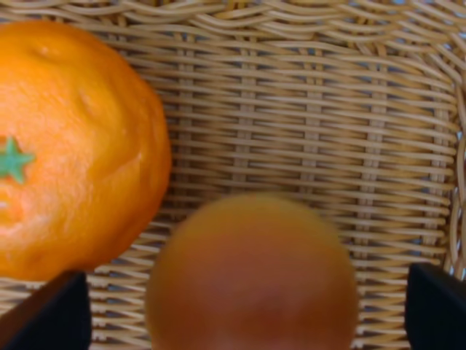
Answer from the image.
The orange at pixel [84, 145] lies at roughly 11.9 cm from the camera.
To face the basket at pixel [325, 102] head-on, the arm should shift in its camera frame up.
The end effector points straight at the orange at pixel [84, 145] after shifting 4.4 cm left and 3.7 cm up.
